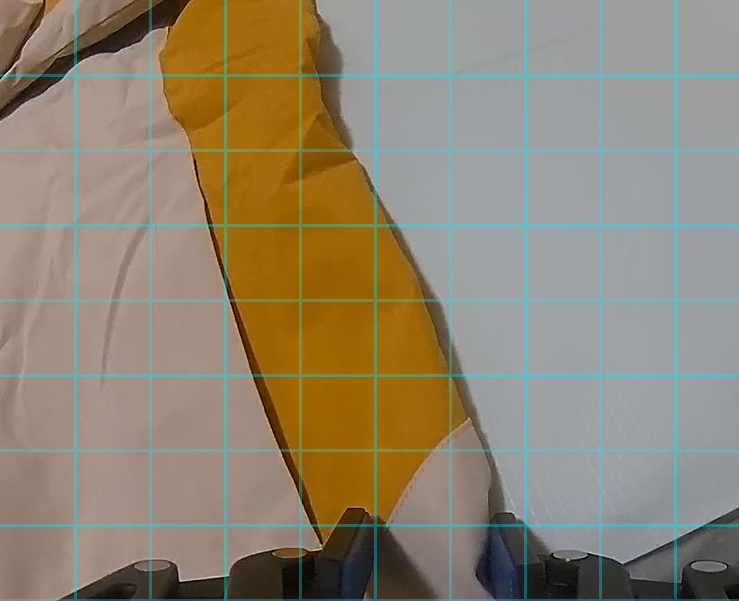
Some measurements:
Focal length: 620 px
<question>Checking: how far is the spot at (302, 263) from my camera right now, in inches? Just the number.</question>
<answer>8.3</answer>
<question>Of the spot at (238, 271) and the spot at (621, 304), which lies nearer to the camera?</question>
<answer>spot at (621, 304)</answer>
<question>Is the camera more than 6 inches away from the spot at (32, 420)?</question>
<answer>yes</answer>
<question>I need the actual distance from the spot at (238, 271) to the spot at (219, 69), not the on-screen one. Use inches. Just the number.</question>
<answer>4.7</answer>
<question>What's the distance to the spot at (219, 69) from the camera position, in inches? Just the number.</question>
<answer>11.1</answer>
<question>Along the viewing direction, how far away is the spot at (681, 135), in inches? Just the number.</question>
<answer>8.3</answer>
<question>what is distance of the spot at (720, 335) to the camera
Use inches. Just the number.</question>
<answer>6.6</answer>
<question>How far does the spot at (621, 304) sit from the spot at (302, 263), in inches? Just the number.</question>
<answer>4.1</answer>
